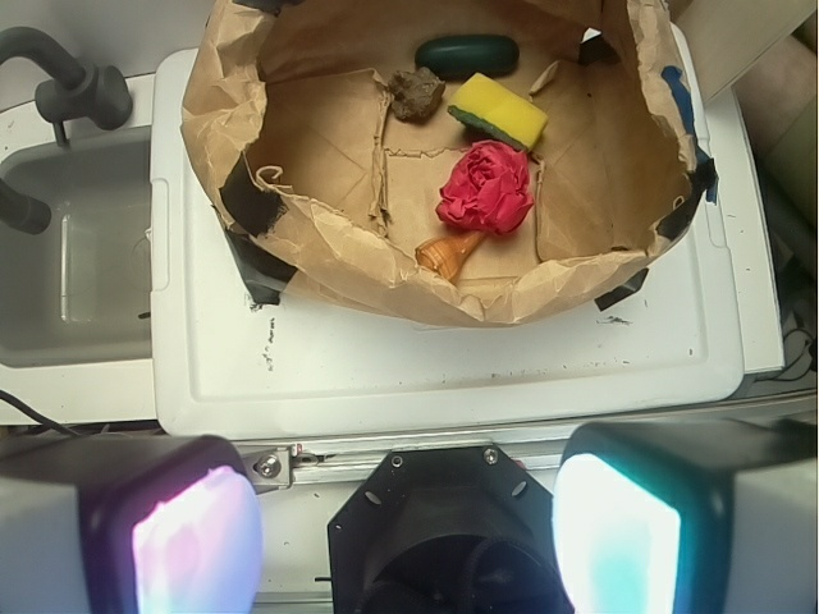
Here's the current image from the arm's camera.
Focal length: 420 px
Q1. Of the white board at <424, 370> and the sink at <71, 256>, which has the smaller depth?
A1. white board

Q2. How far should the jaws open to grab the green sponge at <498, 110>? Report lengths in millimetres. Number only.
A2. 31

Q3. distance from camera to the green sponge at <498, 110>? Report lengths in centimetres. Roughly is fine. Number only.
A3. 26

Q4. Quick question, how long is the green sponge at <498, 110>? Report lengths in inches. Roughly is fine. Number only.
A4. 2

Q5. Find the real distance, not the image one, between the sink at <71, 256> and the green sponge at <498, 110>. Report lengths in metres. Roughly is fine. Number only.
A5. 0.40

